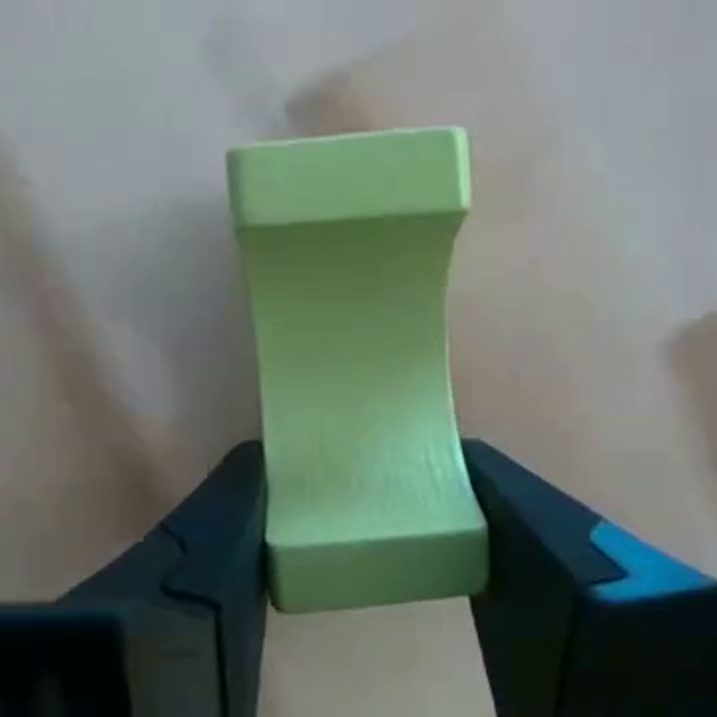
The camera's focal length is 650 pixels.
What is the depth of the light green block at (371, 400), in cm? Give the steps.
Physical span ≈ 5.9 cm
Opposite edges: (345, 136), (391, 601)
Span in the image = √((391 − 345)² + (601 − 136)²) = 467 px
Depth = focal length × physical span / span in the image = 650 × 5.9 / 467 = 8.2 cm
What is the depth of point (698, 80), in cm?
10.9
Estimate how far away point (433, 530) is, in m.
0.081
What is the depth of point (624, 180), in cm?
11.0
